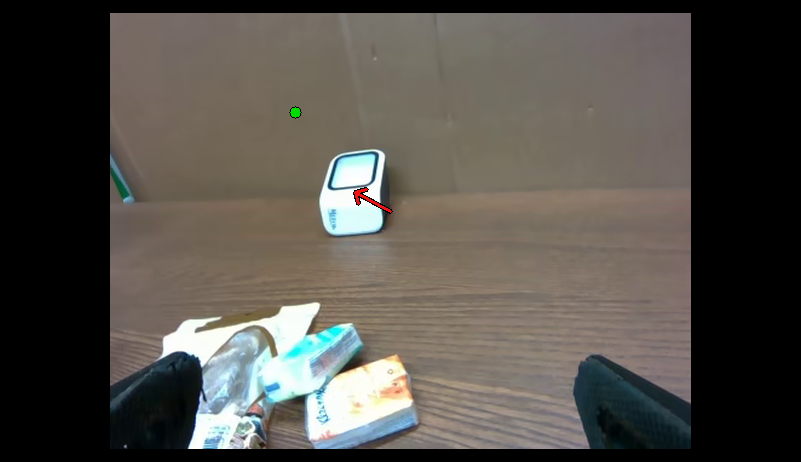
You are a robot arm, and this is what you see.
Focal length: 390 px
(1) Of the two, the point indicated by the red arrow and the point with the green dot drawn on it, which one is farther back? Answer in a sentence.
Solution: It would be the point with the green dot drawn on it.
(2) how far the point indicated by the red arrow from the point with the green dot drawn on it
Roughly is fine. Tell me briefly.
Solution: About 23cm.
